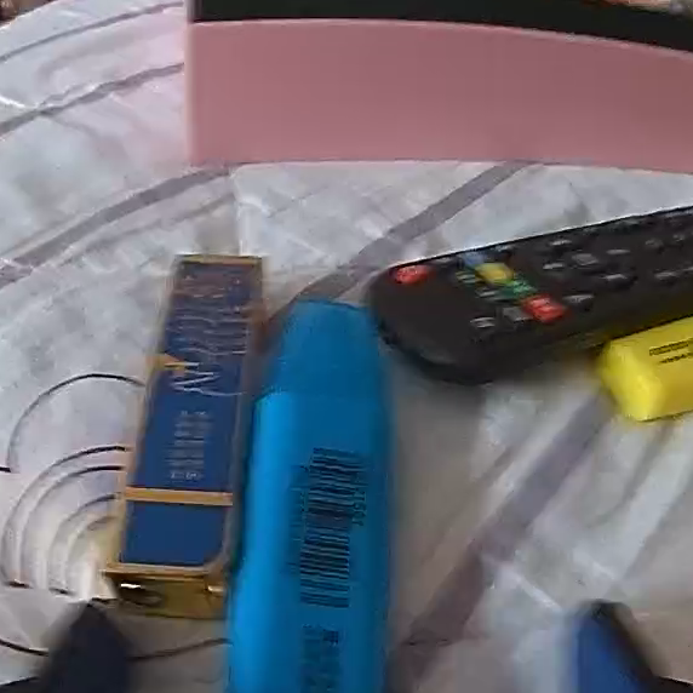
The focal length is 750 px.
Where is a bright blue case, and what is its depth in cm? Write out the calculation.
Pixel: (310, 566)
Opposite edges: (233, 568), (391, 574)
Size in pixels = sqrt((391 - 233)^2 + (574 - 568)^2) = 158 px
True size ≈ 2.5 cm
Distance = focal length * true size / size in pixels = 750 * 2.5 / 158 = 11.9 cm
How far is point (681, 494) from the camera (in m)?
0.143
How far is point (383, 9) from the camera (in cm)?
18.5
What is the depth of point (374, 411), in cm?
13.6
